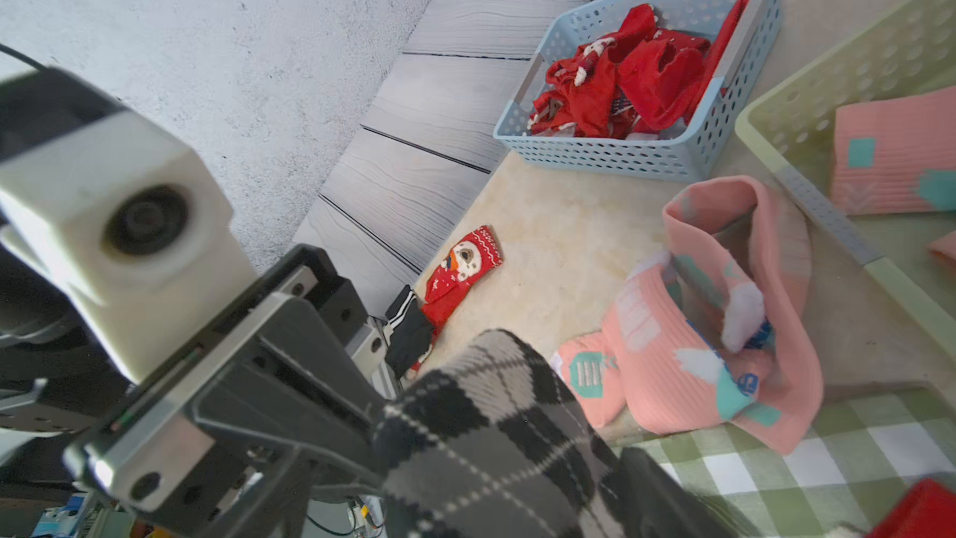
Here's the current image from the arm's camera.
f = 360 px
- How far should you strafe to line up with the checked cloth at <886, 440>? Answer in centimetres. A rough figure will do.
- 25 cm to the right
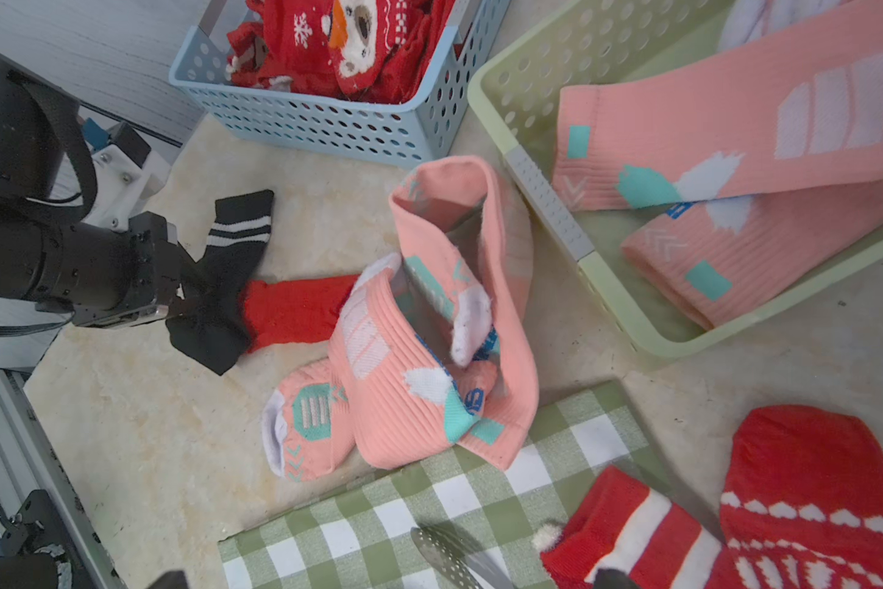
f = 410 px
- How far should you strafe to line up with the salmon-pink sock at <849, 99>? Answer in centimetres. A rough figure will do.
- 23 cm to the right
